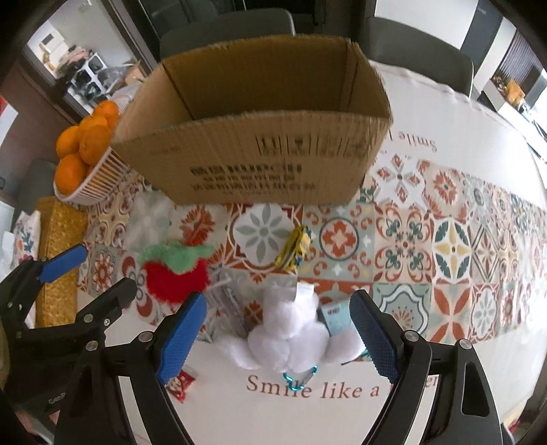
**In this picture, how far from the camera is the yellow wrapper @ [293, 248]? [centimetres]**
22.8

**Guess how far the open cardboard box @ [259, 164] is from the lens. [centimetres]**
17.0

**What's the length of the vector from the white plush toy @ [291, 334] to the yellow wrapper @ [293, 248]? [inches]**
3.6

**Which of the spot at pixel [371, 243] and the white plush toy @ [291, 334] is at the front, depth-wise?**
white plush toy @ [291, 334]

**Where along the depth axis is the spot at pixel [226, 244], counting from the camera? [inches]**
10.3

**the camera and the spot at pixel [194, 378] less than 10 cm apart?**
No.

